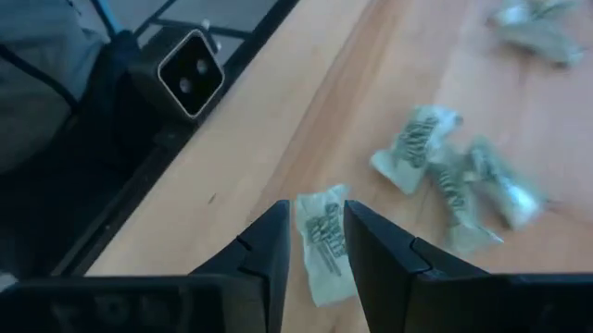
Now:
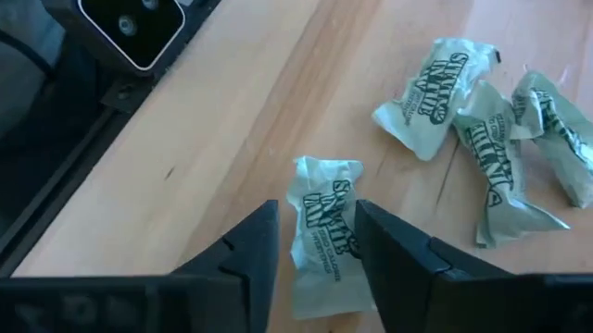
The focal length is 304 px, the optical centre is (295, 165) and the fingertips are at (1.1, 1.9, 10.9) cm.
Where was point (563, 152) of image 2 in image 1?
[499, 190]
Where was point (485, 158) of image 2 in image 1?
[448, 193]
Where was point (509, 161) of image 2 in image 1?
[463, 195]
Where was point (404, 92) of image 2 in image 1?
[392, 143]
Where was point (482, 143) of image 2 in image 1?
[446, 182]
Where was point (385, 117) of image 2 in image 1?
[379, 162]
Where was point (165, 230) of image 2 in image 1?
[210, 244]
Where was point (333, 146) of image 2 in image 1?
[340, 183]
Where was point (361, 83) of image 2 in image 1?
[361, 135]
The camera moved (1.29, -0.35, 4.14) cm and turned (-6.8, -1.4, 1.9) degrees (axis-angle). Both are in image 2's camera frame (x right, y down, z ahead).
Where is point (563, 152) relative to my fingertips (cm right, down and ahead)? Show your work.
Match in image 1: (499, 190)
Lens distortion: small
With the camera's turn undone = (499, 190) rotated by (6.8, 1.4, -1.9) degrees = (510, 147)
Shift in x = 510 - 563 = -53 px
Pixels from centre = 510 - 295 = 215 px
Depth = (focal length * move right - pixels from centre * move ahead) / shift = (304 * 1.29 - 215 * 4.14) / (-53) = (392.16 - 890.1) / (-53) = -497.94 / (-53) = 9.4 cm
Right of the camera = (x - centre x) * depth / focal length = (563 - 295) * 9.4 / 304 = 8.3 cm
Down from the camera = (y - centre y) * depth / focal length = (152 - 165) * 9.4 / 304 = -0.4 cm
From the fingertips = (right, down, depth) - fingertips = (8.3, -0.4, 9.4) - (1.1, 1.9, 10.9) = (7.2, -2.3, -1.5) cm
Would the fingertips close on that exact spot? no
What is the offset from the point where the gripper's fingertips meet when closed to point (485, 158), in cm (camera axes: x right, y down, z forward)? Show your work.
Match in image 1: (448, 193)
Lens distortion: small
With the camera's turn undone = (448, 193) rotated by (6.8, 1.4, -1.9) degrees = (457, 152)
Shift in x = 457 - 485 = -28 px
Pixels from centre = 457 - 295 = 162 px
Depth = (focal length * move right - pixels from centre * move ahead) / shift = (304 * 1.29 - 162 * 4.14) / (-28) = (392.16 - 670.68) / (-28) = -278.52 / (-28) = 9.9 cm
Right of the camera = (x - centre x) * depth / focal length = (485 - 295) * 9.9 / 304 = 6.2 cm
Down from the camera = (y - centre y) * depth / focal length = (158 - 165) * 9.9 / 304 = -0.2 cm
From the fingertips = (right, down, depth) - fingertips = (6.2, -0.2, 9.9) - (1.1, 1.9, 10.9) = (5.1, -2.1, -1.0) cm
Would the fingertips close on that exact spot? no
